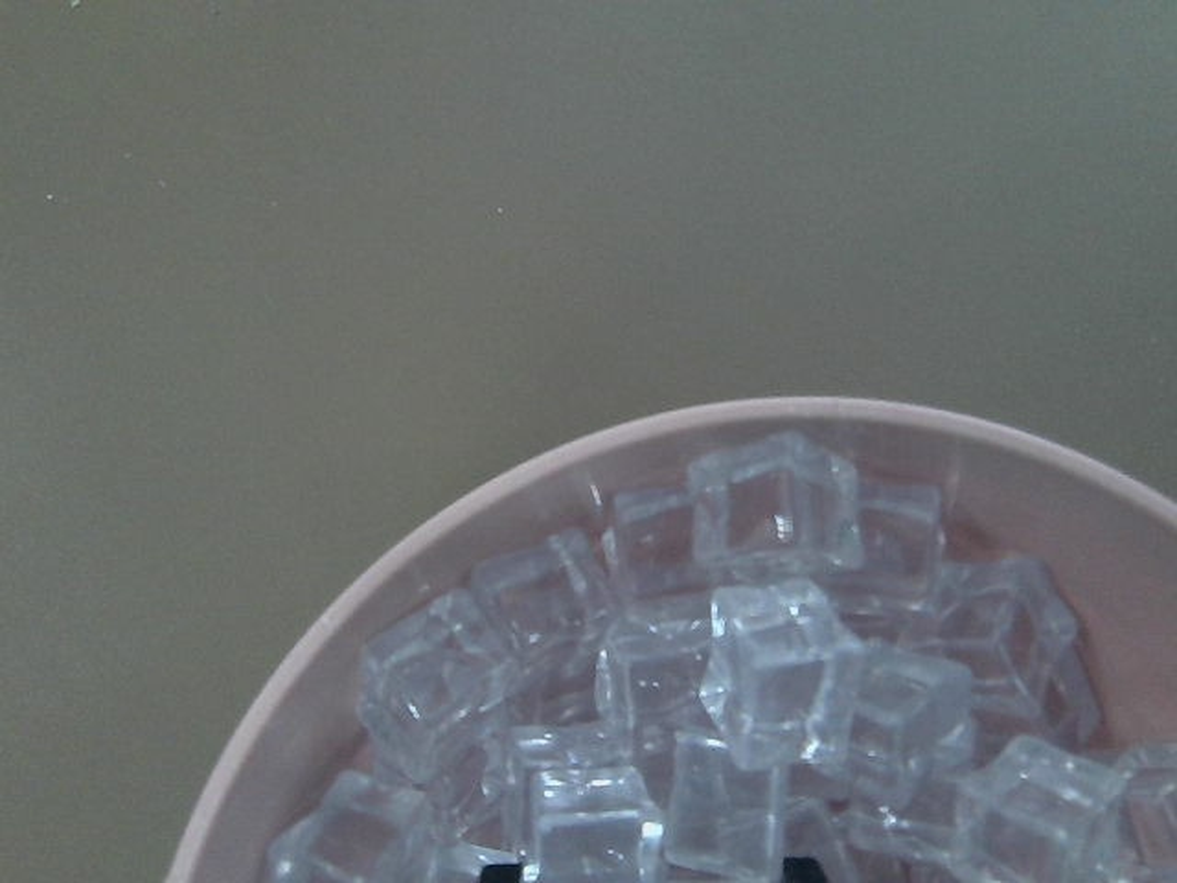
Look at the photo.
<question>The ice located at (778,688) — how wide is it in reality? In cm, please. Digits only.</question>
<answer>2.6</answer>
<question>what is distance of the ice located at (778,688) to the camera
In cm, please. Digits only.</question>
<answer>15.5</answer>
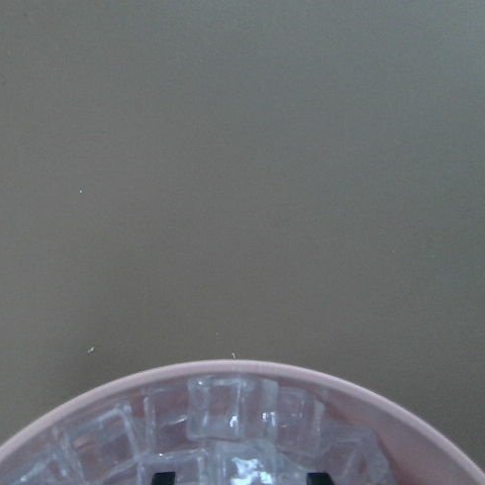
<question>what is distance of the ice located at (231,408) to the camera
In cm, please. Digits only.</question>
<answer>15.7</answer>
